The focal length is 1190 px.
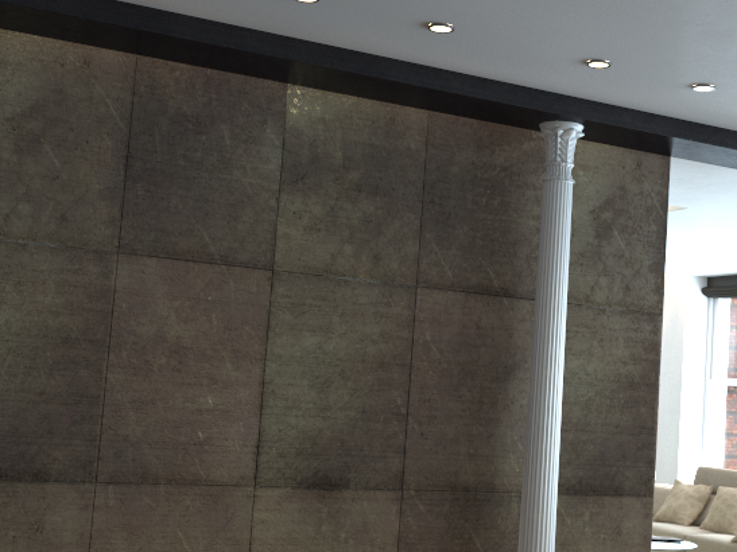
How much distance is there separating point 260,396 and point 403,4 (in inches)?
77.2

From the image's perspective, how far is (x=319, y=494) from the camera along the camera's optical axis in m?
5.69

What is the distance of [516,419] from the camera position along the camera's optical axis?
6146 millimetres

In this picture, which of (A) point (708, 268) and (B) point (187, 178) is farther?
(A) point (708, 268)

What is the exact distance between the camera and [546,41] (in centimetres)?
501

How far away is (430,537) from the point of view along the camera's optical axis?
5911mm

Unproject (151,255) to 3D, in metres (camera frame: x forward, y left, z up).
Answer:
(5.43, 0.96, 0.09)

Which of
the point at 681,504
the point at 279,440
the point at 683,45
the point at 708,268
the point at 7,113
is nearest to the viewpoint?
the point at 683,45

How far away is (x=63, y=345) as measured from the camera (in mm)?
5255

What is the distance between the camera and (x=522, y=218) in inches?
245

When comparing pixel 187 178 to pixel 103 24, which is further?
pixel 187 178

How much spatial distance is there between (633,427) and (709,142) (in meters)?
1.60

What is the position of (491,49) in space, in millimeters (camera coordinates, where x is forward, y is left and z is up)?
(5203, -537, 994)

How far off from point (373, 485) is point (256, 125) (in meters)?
1.81

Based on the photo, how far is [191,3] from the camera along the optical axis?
494 centimetres

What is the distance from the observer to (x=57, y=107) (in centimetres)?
530

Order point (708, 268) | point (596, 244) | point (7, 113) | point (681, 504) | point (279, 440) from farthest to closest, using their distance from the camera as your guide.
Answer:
point (708, 268) → point (681, 504) → point (596, 244) → point (279, 440) → point (7, 113)

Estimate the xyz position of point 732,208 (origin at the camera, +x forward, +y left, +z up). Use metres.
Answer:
(8.69, -2.70, 0.51)

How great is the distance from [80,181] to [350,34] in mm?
1344

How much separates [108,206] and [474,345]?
1.94 meters

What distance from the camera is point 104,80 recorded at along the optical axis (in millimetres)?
5386

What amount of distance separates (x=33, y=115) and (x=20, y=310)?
84cm

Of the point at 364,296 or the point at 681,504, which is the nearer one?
the point at 364,296
